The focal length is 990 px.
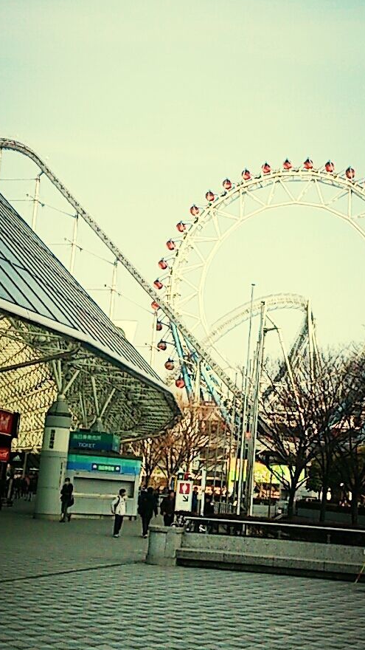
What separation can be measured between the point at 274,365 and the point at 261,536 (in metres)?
38.4

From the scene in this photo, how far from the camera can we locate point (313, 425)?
50325 mm

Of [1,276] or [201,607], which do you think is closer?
[201,607]

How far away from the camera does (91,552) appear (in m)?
22.1

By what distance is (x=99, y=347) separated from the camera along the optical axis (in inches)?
1060

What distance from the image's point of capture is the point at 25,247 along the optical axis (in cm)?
3039

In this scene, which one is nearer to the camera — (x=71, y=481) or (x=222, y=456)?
(x=71, y=481)

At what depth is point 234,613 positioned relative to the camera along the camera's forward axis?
1336 centimetres

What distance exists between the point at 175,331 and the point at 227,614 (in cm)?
5194

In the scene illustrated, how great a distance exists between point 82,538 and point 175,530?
25.2 ft

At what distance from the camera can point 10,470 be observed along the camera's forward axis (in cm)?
5456

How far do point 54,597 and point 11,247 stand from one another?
1510 centimetres

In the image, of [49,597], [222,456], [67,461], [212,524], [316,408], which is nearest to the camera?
[49,597]

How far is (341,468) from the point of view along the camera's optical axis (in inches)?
2136

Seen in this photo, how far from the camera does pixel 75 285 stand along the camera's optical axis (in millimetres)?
36875

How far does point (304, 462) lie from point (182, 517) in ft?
92.7

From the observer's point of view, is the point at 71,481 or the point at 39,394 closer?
the point at 71,481

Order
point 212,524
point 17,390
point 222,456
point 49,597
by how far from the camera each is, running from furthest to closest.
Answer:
point 222,456
point 17,390
point 212,524
point 49,597

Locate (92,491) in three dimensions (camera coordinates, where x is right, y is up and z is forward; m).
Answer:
(-3.60, -6.66, 39.74)

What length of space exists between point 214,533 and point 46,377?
34980 millimetres

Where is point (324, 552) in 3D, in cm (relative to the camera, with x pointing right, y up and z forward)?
(297, -475, 2057)

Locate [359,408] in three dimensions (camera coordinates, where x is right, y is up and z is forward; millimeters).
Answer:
(8377, -3929, 46631)

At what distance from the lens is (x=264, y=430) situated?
55102 mm
